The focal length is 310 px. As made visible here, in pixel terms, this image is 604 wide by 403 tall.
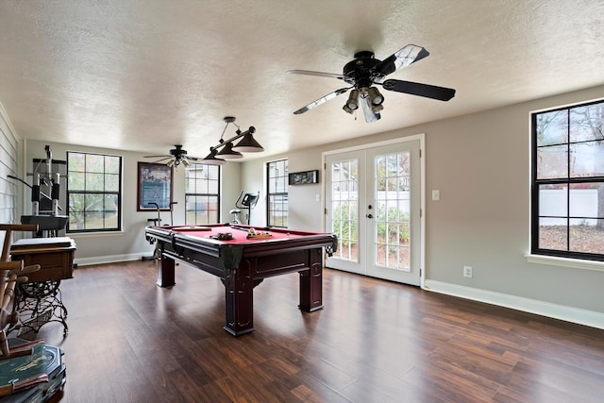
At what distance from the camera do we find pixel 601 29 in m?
1.94

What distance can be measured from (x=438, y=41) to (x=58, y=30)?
245 centimetres

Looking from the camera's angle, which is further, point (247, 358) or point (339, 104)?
point (339, 104)

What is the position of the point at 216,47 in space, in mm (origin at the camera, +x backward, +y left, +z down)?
(-2170, 601, -1082)

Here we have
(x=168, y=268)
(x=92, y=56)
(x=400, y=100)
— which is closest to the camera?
(x=92, y=56)

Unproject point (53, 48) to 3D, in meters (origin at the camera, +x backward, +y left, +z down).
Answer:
(-2.16, 1.74, -1.07)

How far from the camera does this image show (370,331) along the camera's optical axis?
9.12 ft

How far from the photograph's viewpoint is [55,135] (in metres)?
4.91

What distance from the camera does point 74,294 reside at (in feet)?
12.7

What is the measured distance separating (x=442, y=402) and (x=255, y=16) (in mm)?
2499

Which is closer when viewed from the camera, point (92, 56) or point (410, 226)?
point (92, 56)

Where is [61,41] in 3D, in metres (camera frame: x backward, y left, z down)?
(-2.07, 1.61, -1.07)

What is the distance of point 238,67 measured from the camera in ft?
8.15

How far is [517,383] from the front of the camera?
6.50 feet

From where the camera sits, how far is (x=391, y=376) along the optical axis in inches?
81.5

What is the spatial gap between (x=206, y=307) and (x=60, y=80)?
2589 mm

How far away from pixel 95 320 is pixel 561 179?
488cm

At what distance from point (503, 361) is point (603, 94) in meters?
2.62

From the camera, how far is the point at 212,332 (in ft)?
9.12

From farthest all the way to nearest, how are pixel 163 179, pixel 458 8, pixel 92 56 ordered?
pixel 163 179 > pixel 92 56 > pixel 458 8

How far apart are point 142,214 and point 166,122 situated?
3.16 metres

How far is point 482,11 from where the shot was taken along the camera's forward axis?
69.7 inches

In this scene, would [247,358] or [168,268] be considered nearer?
[247,358]
